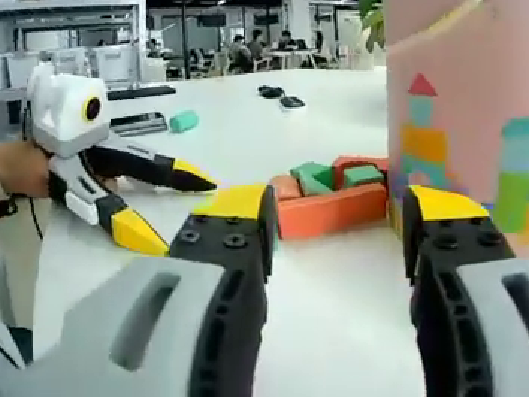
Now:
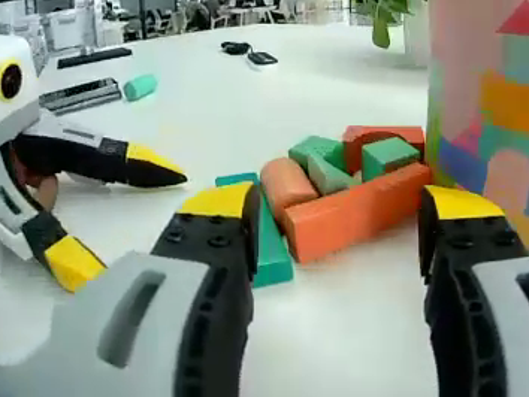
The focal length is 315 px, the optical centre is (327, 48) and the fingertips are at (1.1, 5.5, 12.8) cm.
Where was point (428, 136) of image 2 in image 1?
[388, 164]
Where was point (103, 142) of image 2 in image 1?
[156, 157]
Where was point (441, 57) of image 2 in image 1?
[390, 108]
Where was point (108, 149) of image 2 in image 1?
[159, 162]
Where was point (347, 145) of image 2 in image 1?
[334, 169]
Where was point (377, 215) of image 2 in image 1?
[343, 215]
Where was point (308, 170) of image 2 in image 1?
[300, 183]
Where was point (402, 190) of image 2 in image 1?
[364, 198]
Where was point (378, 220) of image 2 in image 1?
[345, 218]
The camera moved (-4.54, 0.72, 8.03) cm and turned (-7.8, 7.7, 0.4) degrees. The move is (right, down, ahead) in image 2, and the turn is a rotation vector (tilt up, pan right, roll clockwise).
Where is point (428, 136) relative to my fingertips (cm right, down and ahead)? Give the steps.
Same point in image 1: (388, 164)
Lens distortion: small
With the camera's turn undone = (388, 164) rotated by (7.8, -7.7, -0.4) degrees = (344, 116)
Shift in x = 344 − 428 = -84 px
Pixels from centre = 344 − 327 = 17 px
Depth = (focal length × move right − pixels from centre × move ahead) ÷ shift = (315 × (-4.54) − 17 × 8.03) ÷ (-84) = (-1430.1 − 136.51) ÷ (-84) = -1566.61 ÷ (-84) = 18.7 cm
Right of the camera ≈ 6.4 cm
Down from the camera ≈ 5.6 cm
Offset = (right, down, depth) − fingertips = (6.4, 5.6, 18.7) − (1.1, 5.5, 12.8) = (5.3, 0.1, 5.9) cm
Between the fingers? no
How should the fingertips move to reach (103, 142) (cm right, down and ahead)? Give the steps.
Same point in image 1: (156, 157)
Lens distortion: too large to triangulate
Estimated depth ≈ 17.9 cm
Right of the camera ≈ -16.3 cm
Down from the camera ≈ 6.8 cm
Offset = (right, down, depth) − fingertips = (-16.3, 6.8, 17.9) − (1.1, 5.5, 12.8) = (-17.4, 1.3, 5.1) cm
Between the fingers? no
